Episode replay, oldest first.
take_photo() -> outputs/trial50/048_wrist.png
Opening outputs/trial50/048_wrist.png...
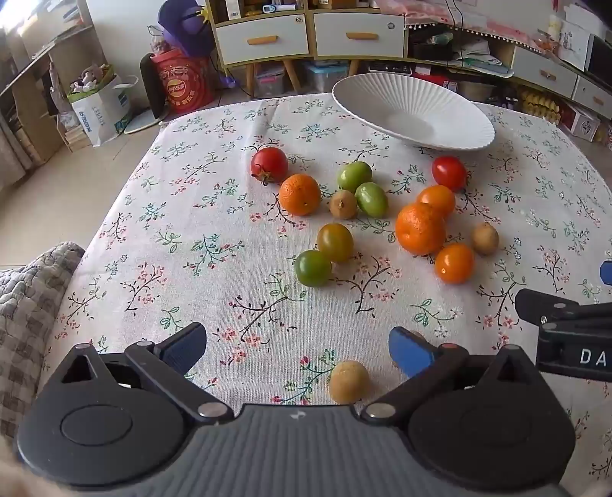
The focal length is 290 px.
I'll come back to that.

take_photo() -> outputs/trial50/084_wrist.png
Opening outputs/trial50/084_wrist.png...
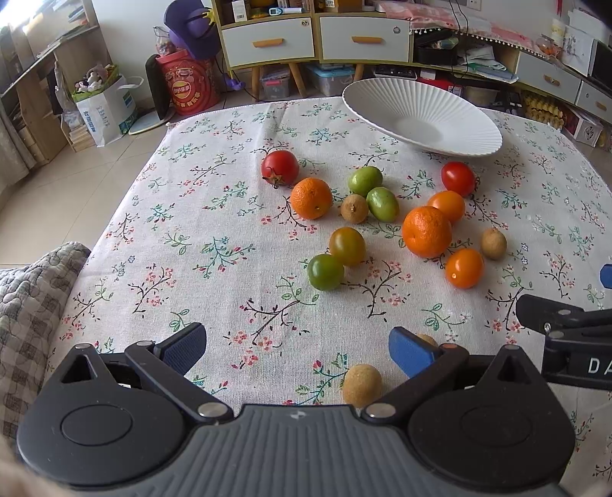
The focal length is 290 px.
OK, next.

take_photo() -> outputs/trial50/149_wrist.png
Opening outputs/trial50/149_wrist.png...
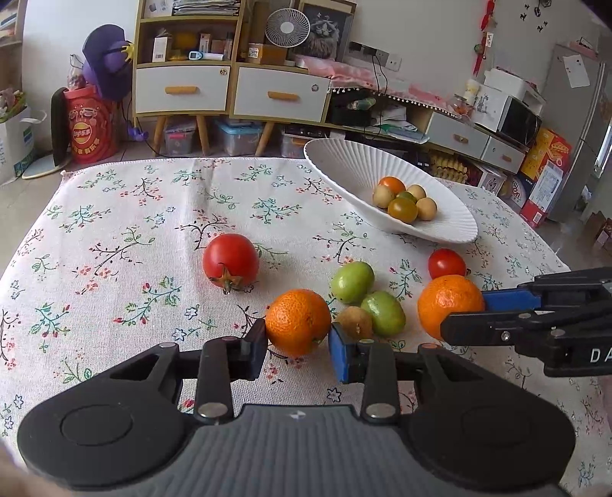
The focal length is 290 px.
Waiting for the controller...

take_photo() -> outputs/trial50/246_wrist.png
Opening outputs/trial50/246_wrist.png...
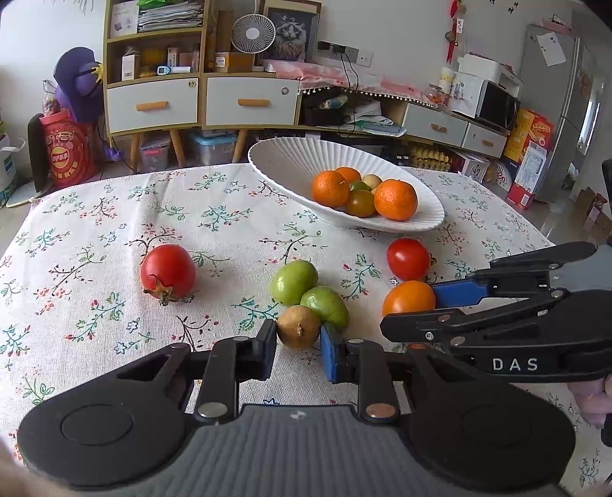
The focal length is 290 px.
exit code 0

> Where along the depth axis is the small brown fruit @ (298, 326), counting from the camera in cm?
14.5 cm
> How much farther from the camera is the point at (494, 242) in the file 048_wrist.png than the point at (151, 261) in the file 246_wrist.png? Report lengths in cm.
3.3 cm
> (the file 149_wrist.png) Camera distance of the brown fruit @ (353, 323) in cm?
16.5 cm
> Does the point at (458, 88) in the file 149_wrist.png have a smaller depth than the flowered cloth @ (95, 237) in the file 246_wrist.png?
no
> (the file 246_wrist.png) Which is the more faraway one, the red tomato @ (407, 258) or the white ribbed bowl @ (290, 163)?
the white ribbed bowl
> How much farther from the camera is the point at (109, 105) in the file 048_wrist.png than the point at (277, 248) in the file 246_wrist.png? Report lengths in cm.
80.7 cm
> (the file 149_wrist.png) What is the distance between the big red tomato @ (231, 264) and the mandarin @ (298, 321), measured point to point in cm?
6.5 cm
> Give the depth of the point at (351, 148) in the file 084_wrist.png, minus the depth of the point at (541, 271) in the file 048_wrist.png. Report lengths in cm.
12.2 cm
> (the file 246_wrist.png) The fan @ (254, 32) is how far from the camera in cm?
85.0 cm
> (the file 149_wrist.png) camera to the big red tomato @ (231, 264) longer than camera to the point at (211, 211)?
no
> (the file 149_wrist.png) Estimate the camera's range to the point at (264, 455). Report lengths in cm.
4.6 cm
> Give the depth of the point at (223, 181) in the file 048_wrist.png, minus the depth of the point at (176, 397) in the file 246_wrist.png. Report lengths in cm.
23.2 cm
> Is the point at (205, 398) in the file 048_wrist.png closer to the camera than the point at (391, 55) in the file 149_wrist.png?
yes
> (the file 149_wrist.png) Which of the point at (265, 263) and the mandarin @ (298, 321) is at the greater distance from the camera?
the point at (265, 263)
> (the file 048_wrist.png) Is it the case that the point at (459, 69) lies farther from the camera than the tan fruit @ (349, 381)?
yes
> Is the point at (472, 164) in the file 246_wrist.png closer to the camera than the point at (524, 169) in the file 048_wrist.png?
no
